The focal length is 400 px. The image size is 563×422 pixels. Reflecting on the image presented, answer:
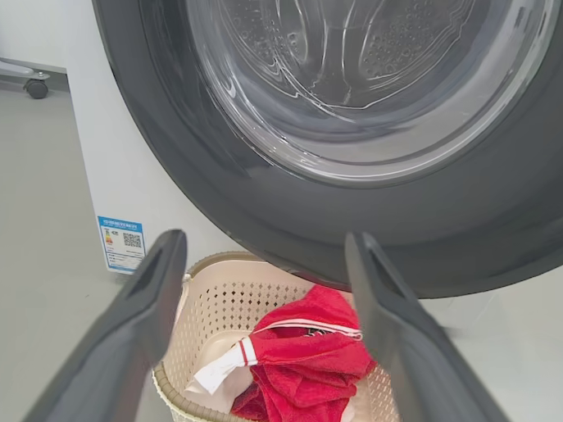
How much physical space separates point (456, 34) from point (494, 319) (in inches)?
19.73

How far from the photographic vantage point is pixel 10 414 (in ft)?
1.340

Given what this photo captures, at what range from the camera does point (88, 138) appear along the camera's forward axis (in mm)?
481

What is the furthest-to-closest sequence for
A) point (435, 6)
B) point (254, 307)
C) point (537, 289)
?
point (537, 289)
point (254, 307)
point (435, 6)

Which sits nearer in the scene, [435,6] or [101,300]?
[435,6]

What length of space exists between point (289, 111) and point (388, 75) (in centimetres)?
11.1

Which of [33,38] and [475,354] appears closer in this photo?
[475,354]

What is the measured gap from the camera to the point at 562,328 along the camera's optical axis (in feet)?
2.300

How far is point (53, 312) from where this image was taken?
511 mm

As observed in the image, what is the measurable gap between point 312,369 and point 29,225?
482 millimetres

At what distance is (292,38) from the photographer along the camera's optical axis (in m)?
0.419

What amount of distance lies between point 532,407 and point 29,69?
1294mm

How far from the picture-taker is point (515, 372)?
603 millimetres

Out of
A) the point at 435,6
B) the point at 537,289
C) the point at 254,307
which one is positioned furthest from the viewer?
the point at 537,289

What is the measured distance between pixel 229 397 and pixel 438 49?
16.51 inches

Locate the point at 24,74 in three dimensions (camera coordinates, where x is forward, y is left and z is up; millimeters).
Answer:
(1025, 677, 360)

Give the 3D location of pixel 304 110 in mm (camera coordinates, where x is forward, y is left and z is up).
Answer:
(444, -26, 112)

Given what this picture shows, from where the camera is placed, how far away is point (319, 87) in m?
0.437

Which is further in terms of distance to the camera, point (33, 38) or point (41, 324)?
point (33, 38)

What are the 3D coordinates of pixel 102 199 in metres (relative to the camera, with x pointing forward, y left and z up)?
(0.532, 0.239, 0.015)

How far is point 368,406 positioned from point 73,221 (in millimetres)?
516

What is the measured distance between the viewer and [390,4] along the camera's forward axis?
1.287 feet

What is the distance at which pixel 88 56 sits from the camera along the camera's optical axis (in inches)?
16.52
